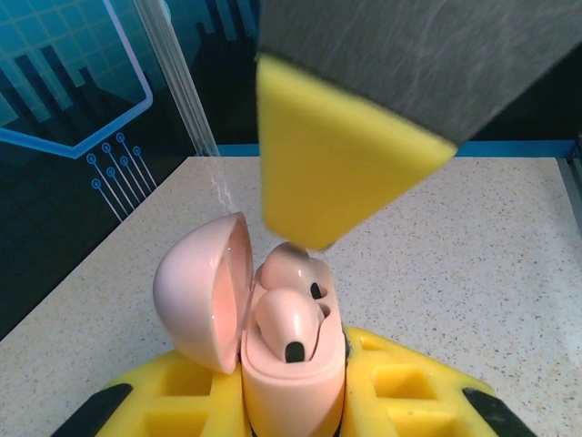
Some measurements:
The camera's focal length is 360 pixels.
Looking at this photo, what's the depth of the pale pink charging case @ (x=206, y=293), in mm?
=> 59 millimeters
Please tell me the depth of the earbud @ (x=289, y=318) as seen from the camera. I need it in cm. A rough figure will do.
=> 6 centimeters
